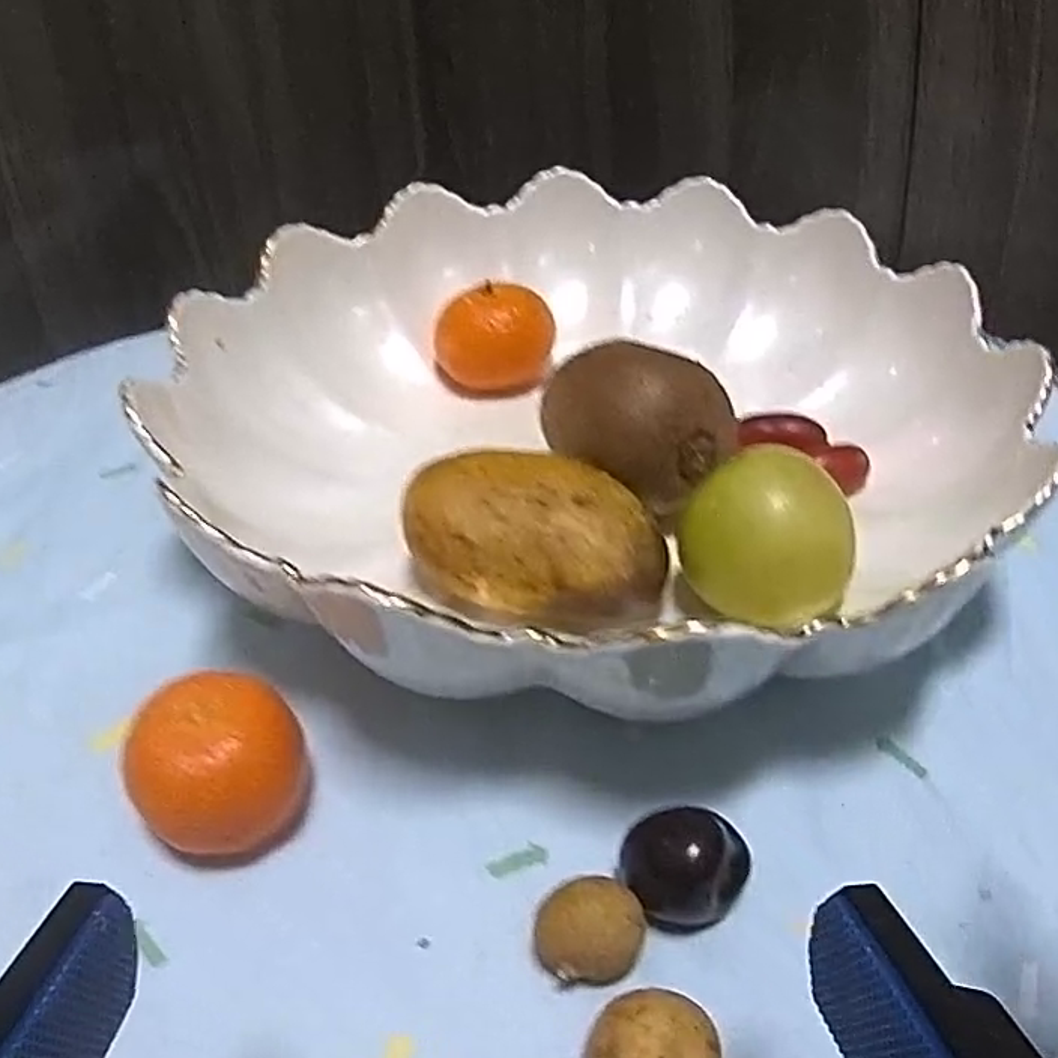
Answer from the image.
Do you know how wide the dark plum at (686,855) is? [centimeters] Somewhere near 2.5 cm.
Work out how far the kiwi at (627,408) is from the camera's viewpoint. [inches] Roughly 10.0 in.
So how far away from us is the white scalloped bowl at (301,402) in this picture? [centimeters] 32.4 cm or so.
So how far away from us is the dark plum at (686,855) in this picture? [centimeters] It's 18.1 cm away.
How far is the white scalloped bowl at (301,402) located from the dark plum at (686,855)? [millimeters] Around 221 mm.
